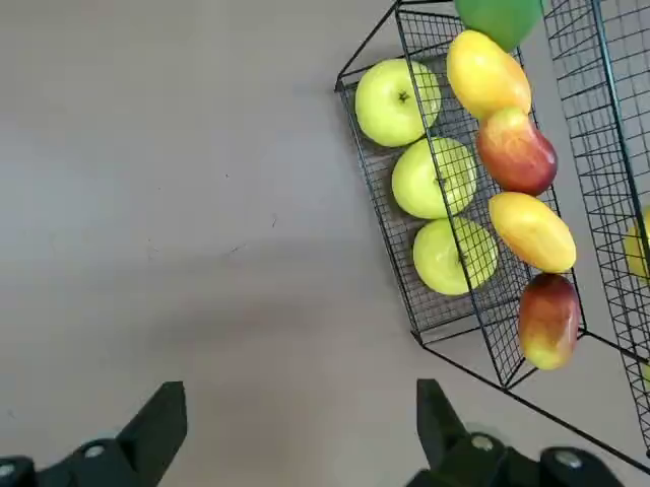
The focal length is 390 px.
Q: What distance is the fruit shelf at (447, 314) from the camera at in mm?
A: Roughly 615 millimeters
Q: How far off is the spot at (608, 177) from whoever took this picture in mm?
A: Roughly 601 millimeters
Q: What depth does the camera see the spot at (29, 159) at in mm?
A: Roughly 580 millimeters
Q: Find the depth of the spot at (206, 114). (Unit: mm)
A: Roughly 581 millimeters
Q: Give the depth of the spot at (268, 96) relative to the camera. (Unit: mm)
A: Roughly 581 millimeters
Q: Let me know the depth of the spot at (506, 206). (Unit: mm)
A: Roughly 405 millimeters
